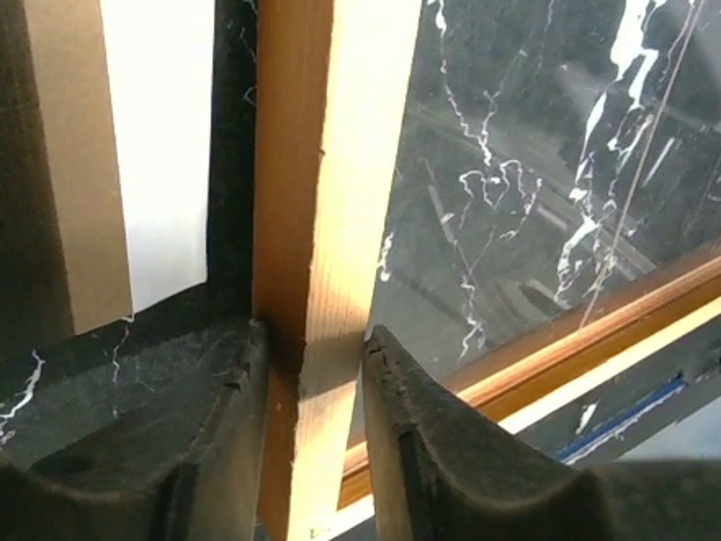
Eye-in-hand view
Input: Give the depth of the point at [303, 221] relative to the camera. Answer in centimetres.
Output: 11.8 centimetres
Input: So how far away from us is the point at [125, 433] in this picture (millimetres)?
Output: 84 millimetres
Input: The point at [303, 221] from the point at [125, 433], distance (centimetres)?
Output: 4.8 centimetres
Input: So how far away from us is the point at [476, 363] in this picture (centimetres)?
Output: 23.9 centimetres
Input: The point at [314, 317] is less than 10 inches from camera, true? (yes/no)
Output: yes
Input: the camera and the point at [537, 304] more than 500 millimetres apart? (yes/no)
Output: no
